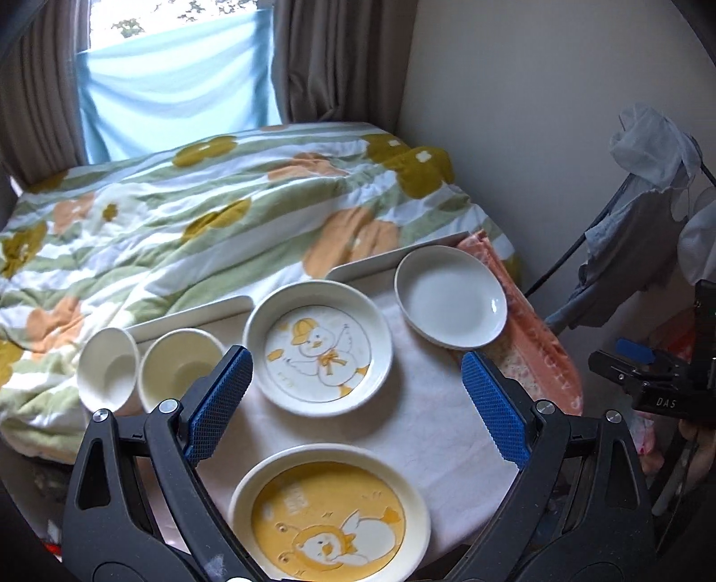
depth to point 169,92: 75.7 cm
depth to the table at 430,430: 28.0 cm
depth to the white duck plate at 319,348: 32.5 cm
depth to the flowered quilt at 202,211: 67.3 cm
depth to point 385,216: 76.3 cm
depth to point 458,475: 24.4 cm
